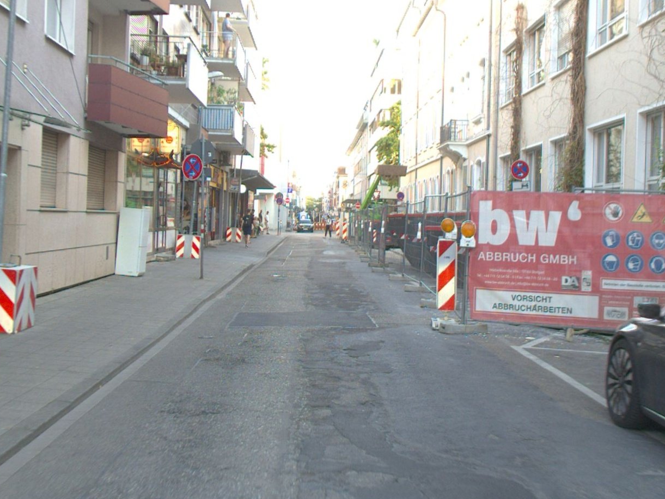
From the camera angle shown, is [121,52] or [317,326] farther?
[121,52]

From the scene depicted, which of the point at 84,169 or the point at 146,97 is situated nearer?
the point at 84,169

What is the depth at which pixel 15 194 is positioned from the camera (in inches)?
530

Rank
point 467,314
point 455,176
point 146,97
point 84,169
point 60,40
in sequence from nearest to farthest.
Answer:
point 467,314 → point 60,40 → point 84,169 → point 146,97 → point 455,176

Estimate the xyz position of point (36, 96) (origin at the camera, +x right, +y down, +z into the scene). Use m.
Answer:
(-4.71, -2.31, 13.90)

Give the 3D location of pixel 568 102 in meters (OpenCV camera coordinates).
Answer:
(6.71, -3.98, 24.81)

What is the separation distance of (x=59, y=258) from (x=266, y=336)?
5.45 metres

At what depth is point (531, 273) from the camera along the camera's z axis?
1237cm

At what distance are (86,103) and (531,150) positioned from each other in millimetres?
16743

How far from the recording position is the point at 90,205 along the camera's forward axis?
18.8 metres

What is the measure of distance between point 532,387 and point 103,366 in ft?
14.4

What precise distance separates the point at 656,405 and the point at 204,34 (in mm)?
30856

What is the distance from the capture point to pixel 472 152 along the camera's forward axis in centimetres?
3882

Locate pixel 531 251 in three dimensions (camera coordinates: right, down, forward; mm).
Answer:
(2792, 24, 12342)

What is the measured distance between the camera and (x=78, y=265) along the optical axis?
16860mm

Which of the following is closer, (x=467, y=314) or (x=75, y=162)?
(x=467, y=314)

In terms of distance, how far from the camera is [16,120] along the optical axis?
12.8 m

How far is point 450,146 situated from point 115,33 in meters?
21.9

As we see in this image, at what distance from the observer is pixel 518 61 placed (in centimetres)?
3046

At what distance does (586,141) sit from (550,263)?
11840 millimetres

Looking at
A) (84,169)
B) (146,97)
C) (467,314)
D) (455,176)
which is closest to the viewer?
(467,314)

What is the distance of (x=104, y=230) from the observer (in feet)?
65.4

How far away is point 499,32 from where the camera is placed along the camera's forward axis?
34.4 metres
